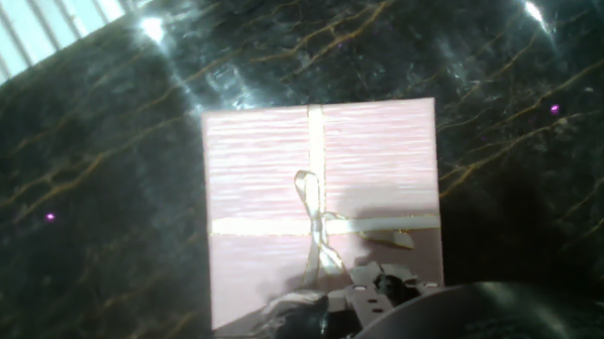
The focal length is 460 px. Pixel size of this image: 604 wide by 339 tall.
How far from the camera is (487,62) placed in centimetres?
36.8

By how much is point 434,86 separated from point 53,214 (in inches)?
12.70

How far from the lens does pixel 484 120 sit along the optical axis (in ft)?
1.21

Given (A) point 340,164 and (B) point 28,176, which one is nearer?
(A) point 340,164

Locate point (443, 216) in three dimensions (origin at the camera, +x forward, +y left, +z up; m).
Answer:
(0.368, -0.114, -0.038)

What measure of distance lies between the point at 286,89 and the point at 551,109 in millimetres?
213

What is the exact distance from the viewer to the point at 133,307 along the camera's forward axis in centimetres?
36.7

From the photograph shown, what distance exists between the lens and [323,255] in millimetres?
292

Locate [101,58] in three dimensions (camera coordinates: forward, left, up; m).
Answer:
(0.368, 0.160, 0.089)

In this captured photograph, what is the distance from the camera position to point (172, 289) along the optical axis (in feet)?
1.20

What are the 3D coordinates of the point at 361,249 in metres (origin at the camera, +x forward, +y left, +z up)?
(0.292, -0.038, -0.051)

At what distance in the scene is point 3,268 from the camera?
1.202 ft

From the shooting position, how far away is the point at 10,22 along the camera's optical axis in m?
0.37

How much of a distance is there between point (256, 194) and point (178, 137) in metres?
0.11

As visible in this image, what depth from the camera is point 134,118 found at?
14.49 inches

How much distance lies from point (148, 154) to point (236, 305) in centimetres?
14.8

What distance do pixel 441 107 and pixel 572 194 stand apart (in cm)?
12.5

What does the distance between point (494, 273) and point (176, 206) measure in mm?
261

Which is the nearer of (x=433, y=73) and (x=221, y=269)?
(x=221, y=269)

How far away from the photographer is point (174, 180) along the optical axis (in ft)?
1.21

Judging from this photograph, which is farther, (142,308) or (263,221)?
(142,308)
